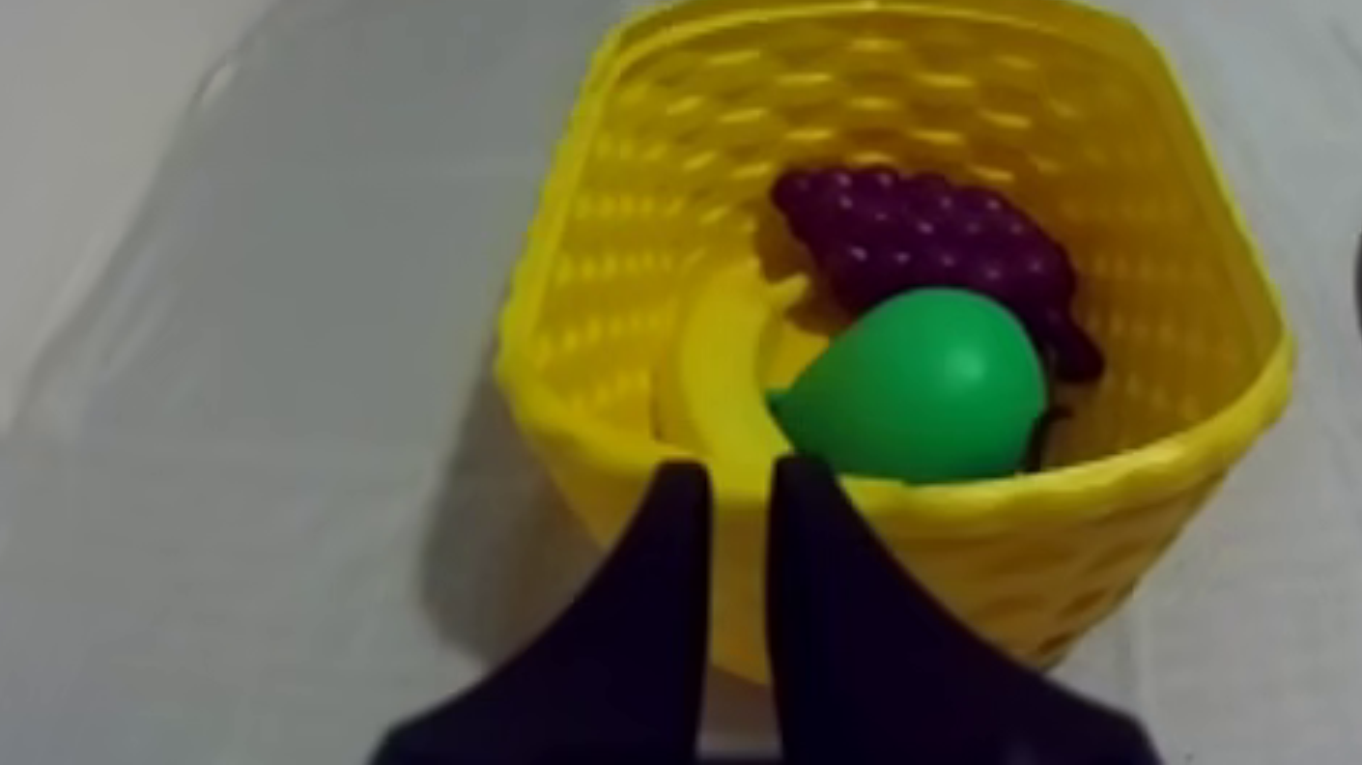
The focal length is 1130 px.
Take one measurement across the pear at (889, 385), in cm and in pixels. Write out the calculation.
Real size ≈ 7.7 cm
Edge pixels: (789, 385), (1047, 385)
Size in pixels = 1047 - 789 = 258 px
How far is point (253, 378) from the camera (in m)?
0.424
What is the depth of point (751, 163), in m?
0.405
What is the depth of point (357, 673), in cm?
31.0
